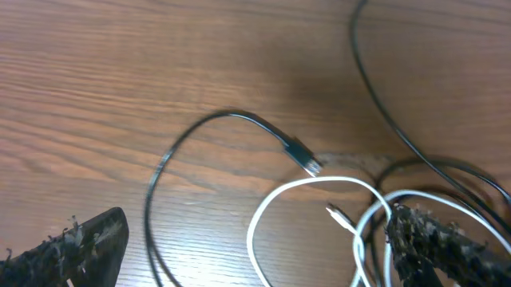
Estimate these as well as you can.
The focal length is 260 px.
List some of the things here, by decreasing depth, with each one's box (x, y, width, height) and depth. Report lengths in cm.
1. black USB cable: [144, 110, 178, 177], 26.2 cm
2. white cable: [357, 190, 154, 90], 24.6 cm

